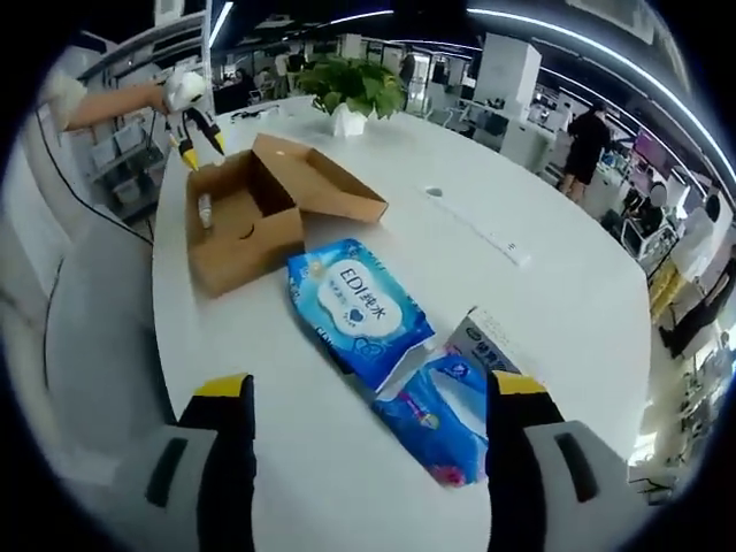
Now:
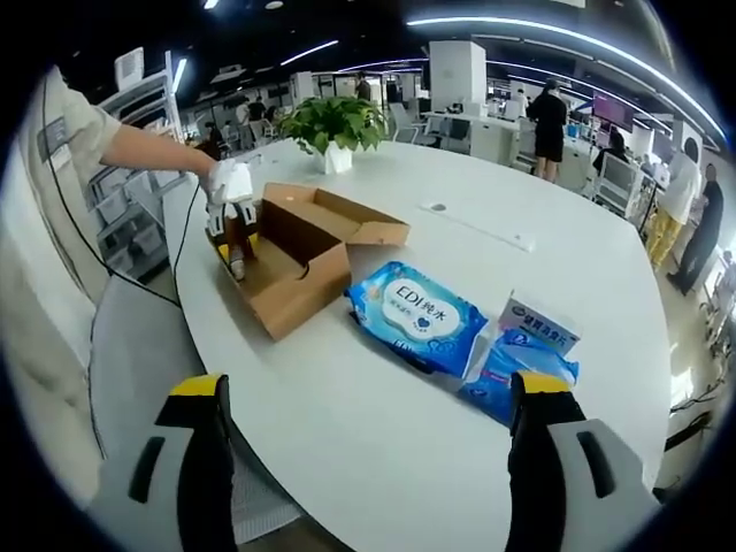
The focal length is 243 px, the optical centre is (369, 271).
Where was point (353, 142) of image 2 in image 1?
[367, 107]
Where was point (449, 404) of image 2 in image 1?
[359, 416]
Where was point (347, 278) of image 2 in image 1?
[299, 248]
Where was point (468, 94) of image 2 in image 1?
[513, 94]
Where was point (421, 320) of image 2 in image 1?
[354, 312]
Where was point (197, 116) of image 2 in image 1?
[236, 59]
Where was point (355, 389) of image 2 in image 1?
[269, 366]
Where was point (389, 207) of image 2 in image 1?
[378, 181]
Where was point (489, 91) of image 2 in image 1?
[536, 96]
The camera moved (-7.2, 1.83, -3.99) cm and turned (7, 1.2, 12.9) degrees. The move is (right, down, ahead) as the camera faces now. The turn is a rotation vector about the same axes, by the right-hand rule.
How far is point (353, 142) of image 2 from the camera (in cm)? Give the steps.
In image 1: (367, 107)
Lens distortion: too large to triangulate
Estimated depth ≈ 72.6 cm
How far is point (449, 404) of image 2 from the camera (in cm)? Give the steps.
In image 1: (359, 416)
Lens distortion: too large to triangulate
Estimated depth ≈ 23.9 cm
